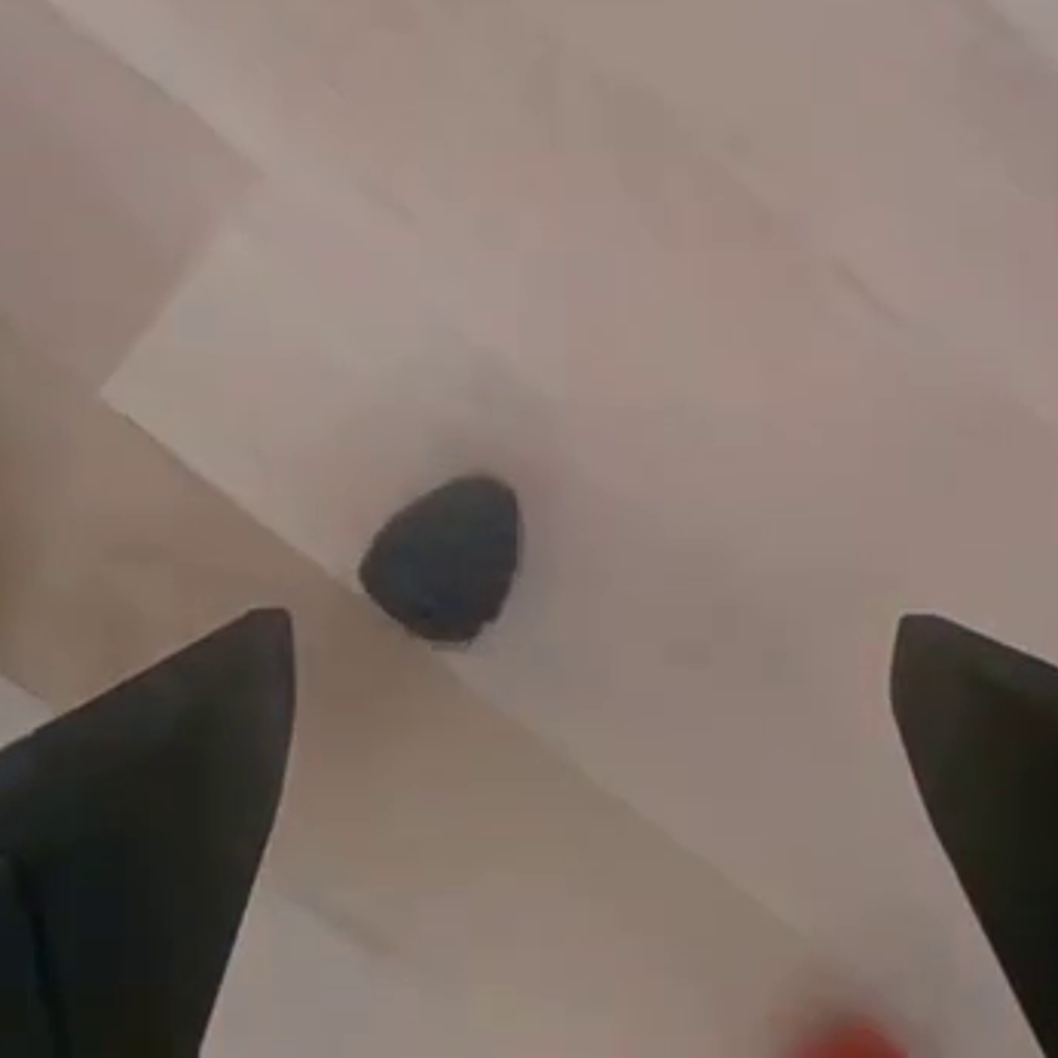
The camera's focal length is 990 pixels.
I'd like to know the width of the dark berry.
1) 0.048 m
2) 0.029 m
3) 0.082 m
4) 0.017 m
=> 2
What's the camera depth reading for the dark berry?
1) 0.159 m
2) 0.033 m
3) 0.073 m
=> 1
